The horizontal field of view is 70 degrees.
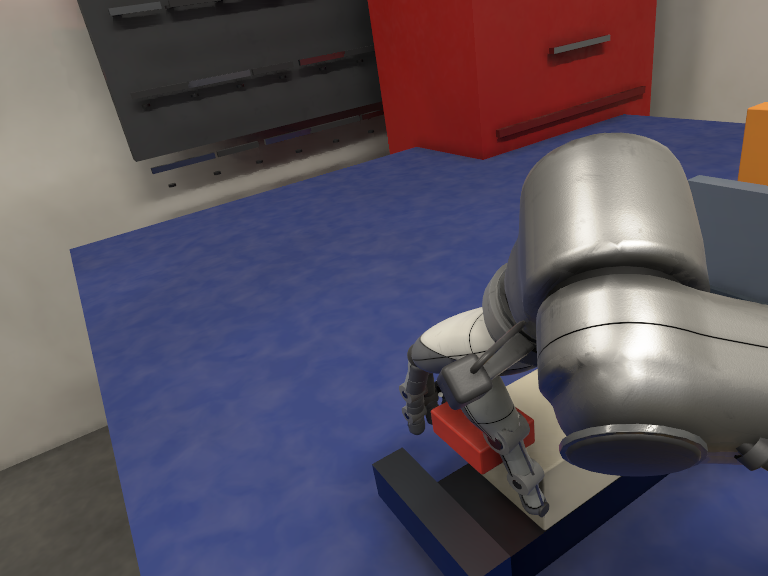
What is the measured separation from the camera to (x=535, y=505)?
376 millimetres

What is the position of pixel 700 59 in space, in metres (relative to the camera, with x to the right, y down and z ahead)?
(1.031, -0.744, 1.799)

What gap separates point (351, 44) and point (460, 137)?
2.202 feet

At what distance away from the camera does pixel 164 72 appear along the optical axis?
1.674 metres

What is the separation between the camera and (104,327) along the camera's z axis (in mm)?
928

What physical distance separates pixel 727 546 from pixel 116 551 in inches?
64.62

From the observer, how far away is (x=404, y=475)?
0.434m

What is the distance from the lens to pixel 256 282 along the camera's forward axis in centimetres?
99.9

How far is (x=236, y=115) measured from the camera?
1822mm

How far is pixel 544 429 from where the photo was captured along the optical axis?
0.421m

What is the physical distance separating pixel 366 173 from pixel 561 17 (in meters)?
0.670

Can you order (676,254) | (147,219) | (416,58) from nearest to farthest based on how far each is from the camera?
(676,254) → (416,58) → (147,219)

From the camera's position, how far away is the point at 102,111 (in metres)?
1.787

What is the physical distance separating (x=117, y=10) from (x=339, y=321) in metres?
1.267

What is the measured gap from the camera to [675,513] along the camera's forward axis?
1.487 ft

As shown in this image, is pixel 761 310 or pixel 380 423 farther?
pixel 380 423

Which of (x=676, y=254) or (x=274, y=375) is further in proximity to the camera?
(x=274, y=375)

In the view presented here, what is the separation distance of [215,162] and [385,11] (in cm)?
81.0

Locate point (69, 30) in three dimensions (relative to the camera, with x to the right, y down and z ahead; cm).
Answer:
(-95.5, -78.2, 167.6)

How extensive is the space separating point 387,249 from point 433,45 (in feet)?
2.518

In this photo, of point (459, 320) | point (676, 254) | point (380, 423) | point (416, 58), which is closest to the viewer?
point (676, 254)

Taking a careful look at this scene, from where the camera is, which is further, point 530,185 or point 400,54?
point 400,54

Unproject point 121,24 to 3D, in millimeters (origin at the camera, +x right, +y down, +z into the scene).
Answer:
(-751, -754, 1580)
